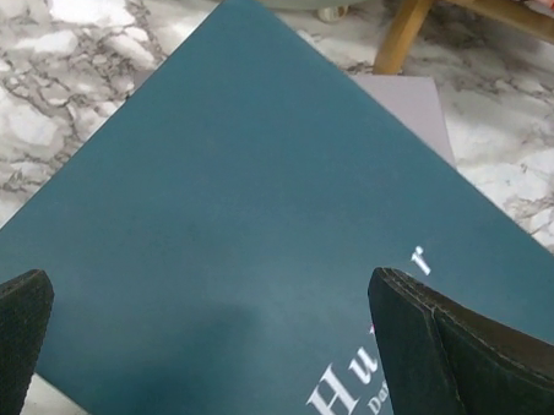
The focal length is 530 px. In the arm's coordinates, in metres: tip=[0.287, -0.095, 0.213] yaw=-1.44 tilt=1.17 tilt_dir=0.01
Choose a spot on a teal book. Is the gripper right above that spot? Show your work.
Teal book: pixel (210, 230)
Going straight down, the gripper lands at: (178, 298)
Offset right in the image ≈ 0.011 m
Offset up in the image ≈ 0.026 m
Image right, in the arm's axes = (cos(yaw), sin(yaw)) = (cos(-1.44), sin(-1.44)) = (0.130, -0.991)
Image up, in the arm's axes = (-sin(yaw), cos(yaw)) = (0.991, 0.130)
Move = offset right · image right + offset up · image up = 0.011 · (0.130, -0.991) + 0.026 · (0.991, 0.130) = (0.027, -0.008) m
New position = tip + move = (0.287, -0.095) + (0.027, -0.008) = (0.314, -0.103) m
Length of the move = √(0.027² + (-0.008)²) = 0.028 m
Lined up (within 0.02 m)? 0.028 ≥ 0.02, so no
